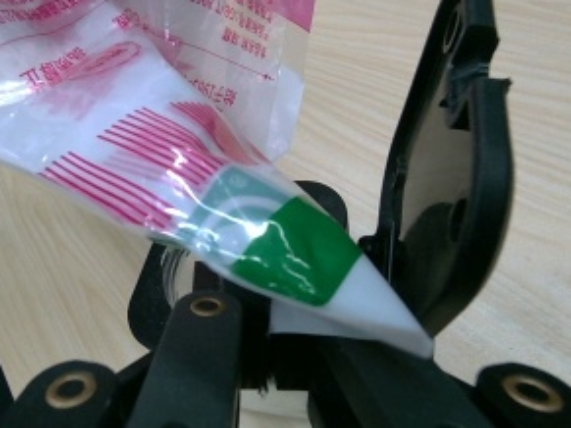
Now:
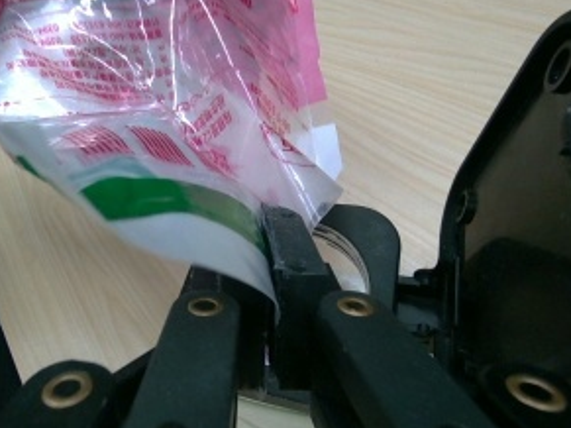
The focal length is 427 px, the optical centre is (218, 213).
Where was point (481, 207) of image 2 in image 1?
[412, 172]
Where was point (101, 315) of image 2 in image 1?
[80, 307]
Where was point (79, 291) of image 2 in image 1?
[59, 285]
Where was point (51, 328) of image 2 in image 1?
[33, 323]
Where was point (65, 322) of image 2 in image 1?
[46, 316]
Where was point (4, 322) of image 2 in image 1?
out of view
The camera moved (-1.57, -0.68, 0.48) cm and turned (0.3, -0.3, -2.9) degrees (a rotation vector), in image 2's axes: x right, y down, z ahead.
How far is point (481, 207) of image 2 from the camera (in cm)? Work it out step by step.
Match in image 1: (412, 172)
Lens distortion: small
Without the rotation = (412, 172) rotated by (-0.3, 0.3, 2.9) degrees = (416, 184)
Shift in x = 416 − 481 = -65 px
Pixels from centre = 416 − 218 = 198 px
Depth = (focal length × move right − pixels from centre × move ahead) / shift = (427 × (-1.57) − 198 × 0.48) / (-65) = (-670.39 − 95.04) / (-65) = -765.43 / (-65) = 11.8 cm
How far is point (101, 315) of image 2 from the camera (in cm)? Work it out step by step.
Match in image 1: (80, 307)
Lens distortion: small
Without the rotation = (80, 307) rotated by (-0.3, 0.3, 2.9) degrees = (78, 302)
Shift in x = 78 − 101 = -23 px
Pixels from centre = 78 − 218 = -140 px
Depth = (focal length × move right − pixels from centre × move ahead) / shift = (427 × (-1.57) − (-140) × 0.48) / (-23) = (-670.39 − (-67.2)) / (-23) = -603.19 / (-23) = 26.2 cm
